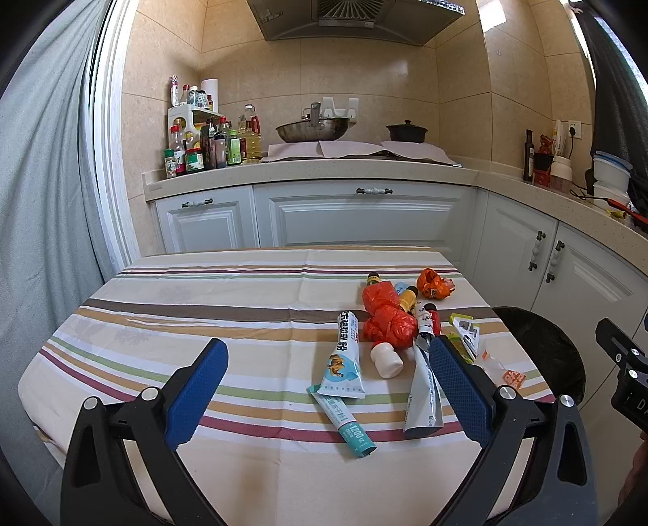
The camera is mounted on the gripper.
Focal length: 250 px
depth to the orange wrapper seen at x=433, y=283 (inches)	13.5
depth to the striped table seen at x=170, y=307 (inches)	13.5
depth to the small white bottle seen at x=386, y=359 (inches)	9.0
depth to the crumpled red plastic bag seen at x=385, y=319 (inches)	10.4
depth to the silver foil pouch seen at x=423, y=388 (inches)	7.3
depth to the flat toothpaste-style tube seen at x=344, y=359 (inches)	9.0
